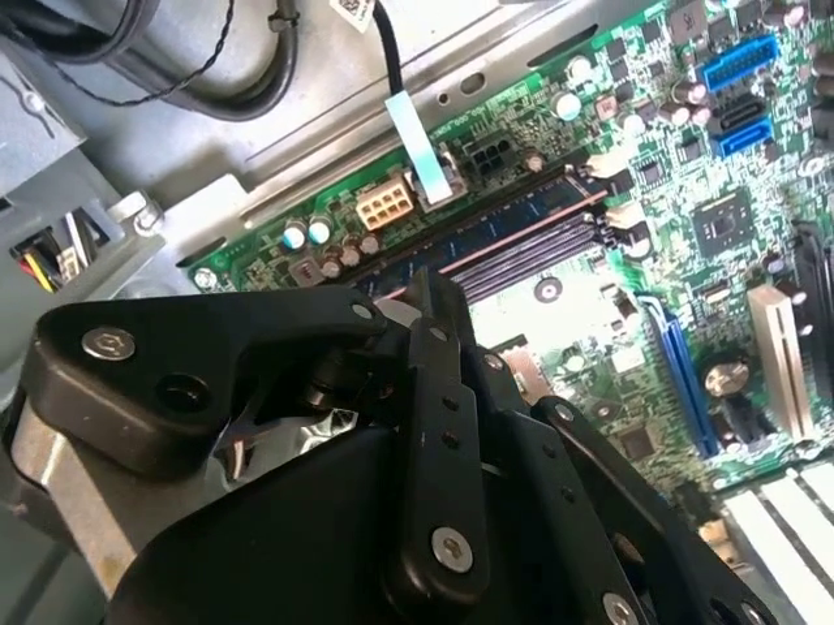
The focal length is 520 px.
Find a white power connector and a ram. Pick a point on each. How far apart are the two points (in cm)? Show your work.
White power connector: pixel (386, 206), depth ~ 18.1 cm
Ram: pixel (502, 231), depth ~ 16.8 cm
Difference in the image plane ~ 4.0 cm
Depth difference = 18.1 - 16.8 = 1.3 cm
Total distance = sqrt(difference in the image plane**2 + depth difference**2) = sqrt(4.0**2 + 1.3**2) = 4.2 cm
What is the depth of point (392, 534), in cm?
6.4
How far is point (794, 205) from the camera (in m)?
0.200
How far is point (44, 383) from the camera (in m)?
0.064
